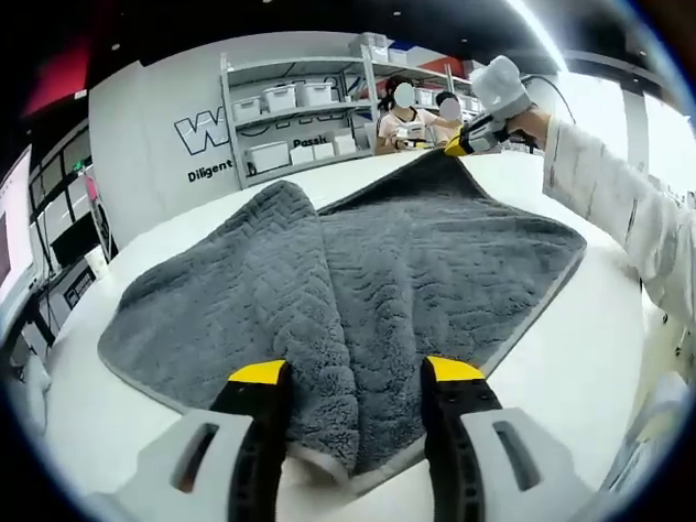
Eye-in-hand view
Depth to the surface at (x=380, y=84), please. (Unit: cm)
265.3 cm, roughly.
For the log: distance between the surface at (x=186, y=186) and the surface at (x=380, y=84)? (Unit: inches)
Looks like 114.9 in.
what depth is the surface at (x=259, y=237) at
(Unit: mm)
Roughly 288 mm.
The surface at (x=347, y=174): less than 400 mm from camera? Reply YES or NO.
NO
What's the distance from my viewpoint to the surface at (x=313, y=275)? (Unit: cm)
Approximately 18.0 cm.
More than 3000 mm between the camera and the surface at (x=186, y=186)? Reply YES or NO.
NO
